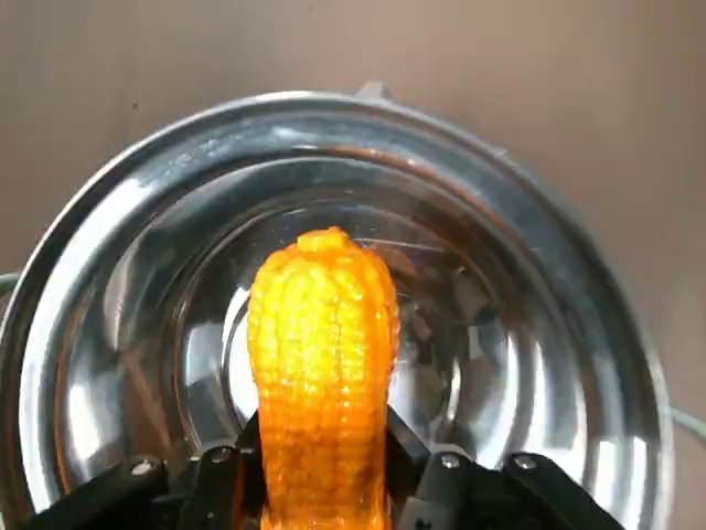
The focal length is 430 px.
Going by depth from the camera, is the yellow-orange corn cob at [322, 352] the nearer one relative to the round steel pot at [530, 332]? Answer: yes
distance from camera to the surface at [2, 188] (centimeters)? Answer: 30.7 cm
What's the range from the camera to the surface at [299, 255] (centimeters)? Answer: 12.9 cm
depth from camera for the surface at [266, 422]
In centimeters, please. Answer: 12.3 cm
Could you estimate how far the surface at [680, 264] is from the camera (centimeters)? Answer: 24.5 cm
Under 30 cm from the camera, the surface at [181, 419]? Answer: yes
